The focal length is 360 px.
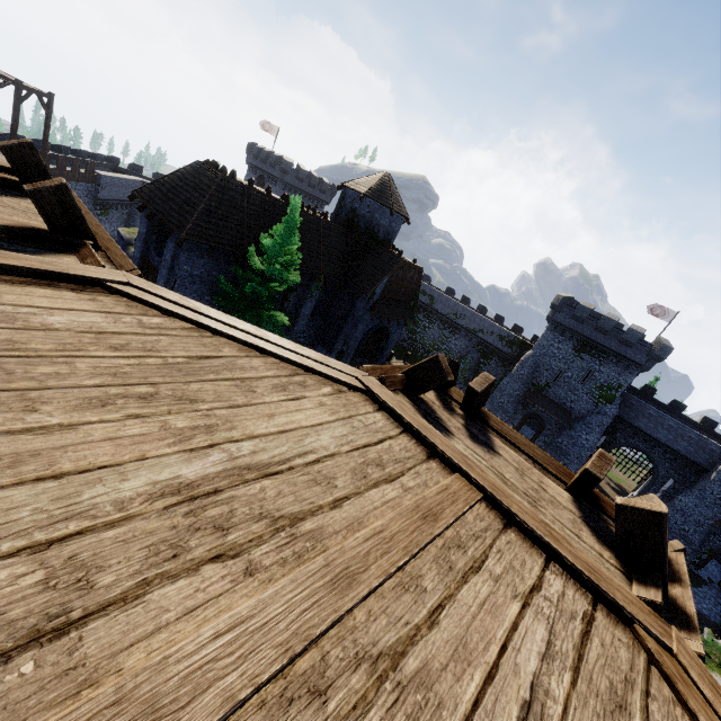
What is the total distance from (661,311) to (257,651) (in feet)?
181

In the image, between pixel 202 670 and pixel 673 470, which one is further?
pixel 673 470

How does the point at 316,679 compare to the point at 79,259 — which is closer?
the point at 316,679

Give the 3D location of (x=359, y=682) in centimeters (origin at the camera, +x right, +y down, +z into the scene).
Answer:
(0, 112, 125)

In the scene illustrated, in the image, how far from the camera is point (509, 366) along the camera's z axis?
156ft

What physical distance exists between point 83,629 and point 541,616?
2.02 m

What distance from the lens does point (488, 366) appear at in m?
49.2

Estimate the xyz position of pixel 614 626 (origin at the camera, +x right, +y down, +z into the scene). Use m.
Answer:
(1.46, 1.53, 2.07)

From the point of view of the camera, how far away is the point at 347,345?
27109mm

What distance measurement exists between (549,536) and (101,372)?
2983 millimetres

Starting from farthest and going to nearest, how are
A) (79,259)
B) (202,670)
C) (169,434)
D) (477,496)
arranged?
(79,259)
(477,496)
(169,434)
(202,670)

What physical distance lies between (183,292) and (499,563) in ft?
68.1

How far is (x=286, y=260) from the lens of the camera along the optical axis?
19.2 metres

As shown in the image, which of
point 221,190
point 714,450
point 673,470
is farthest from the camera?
point 673,470

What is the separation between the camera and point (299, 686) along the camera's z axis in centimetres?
116

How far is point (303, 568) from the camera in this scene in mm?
1498

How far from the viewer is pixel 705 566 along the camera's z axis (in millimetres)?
36500

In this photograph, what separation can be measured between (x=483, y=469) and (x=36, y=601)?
9.08 ft

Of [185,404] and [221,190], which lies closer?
[185,404]

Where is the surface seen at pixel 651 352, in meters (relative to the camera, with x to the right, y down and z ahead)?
(28.73, -0.83, 35.56)

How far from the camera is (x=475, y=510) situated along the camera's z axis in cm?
247

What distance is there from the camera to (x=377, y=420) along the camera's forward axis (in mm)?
2979

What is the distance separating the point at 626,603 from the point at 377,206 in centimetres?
2786
